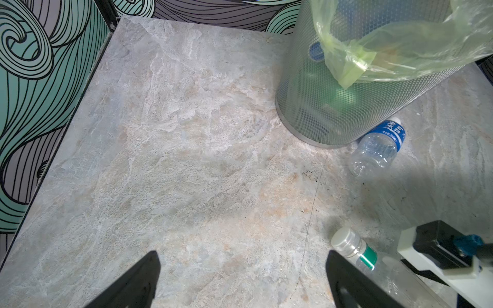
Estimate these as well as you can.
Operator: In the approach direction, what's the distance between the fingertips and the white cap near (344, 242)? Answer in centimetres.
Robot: Around 11.9cm forward.
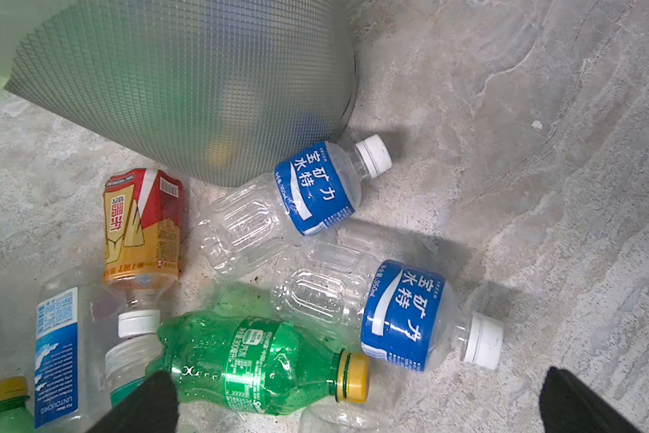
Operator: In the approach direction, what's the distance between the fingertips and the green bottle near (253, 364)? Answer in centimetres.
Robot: Around 11.4cm forward.
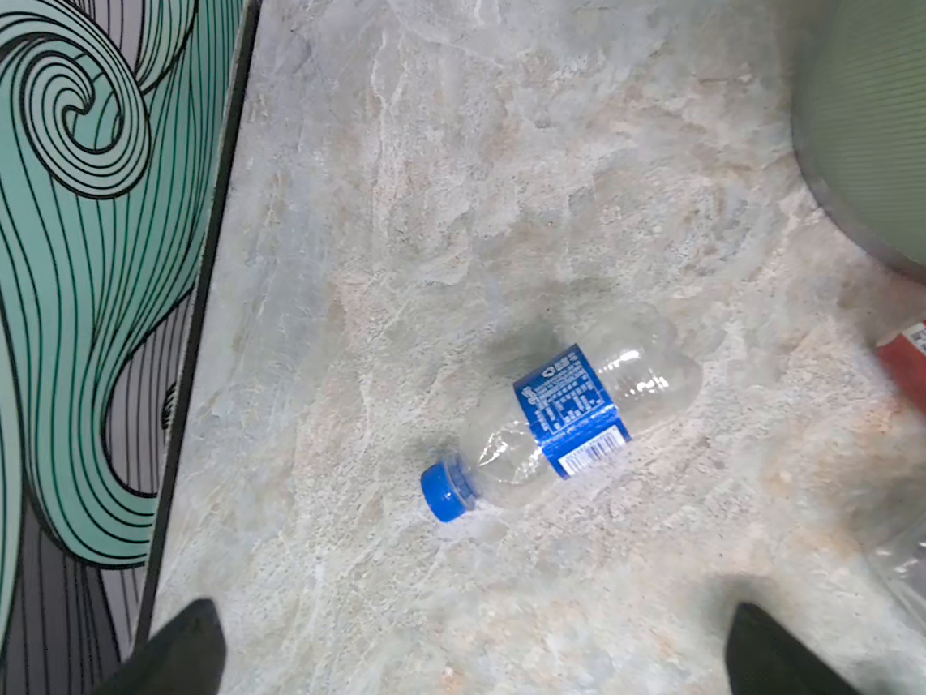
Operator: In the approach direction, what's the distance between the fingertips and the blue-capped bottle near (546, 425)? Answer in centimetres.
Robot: Around 16.2cm forward.
